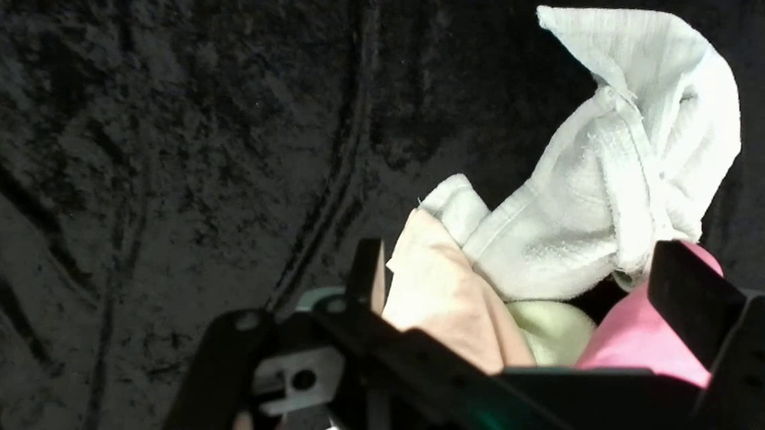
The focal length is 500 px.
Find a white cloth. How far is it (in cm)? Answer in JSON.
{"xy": [633, 130], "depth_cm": 32.3}
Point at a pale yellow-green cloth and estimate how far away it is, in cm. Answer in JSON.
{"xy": [551, 328], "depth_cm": 37.0}
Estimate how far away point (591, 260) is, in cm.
34.5
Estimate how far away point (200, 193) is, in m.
0.409
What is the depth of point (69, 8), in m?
0.397
